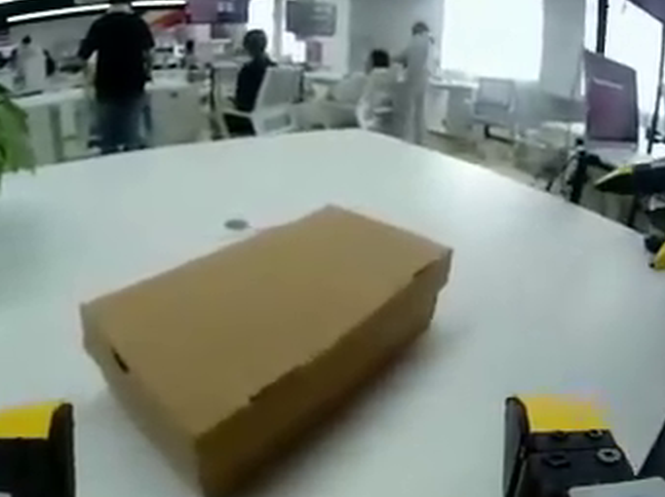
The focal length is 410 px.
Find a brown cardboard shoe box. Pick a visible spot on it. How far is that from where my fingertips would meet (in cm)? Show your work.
Where the fingertips would meet: pixel (281, 381), depth ≈ 12.4 cm
Brown cardboard shoe box: pixel (264, 336), depth ≈ 26.2 cm
Ahead = object depth − fingertip depth = 26.2 − 12.4 = 13.8 cm
Right of the fingertips ≈ -1.4 cm
Down from the fingertips ≈ 2.3 cm
Straight-line distance = √(ahead² + right² + down²) = √(13.8² + (-1.4)² + 2.3²) = 14.1 cm
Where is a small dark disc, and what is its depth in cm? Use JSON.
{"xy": [236, 225], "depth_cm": 63.9}
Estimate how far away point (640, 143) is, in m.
0.923
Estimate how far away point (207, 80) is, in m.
3.468
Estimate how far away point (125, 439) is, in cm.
26.9
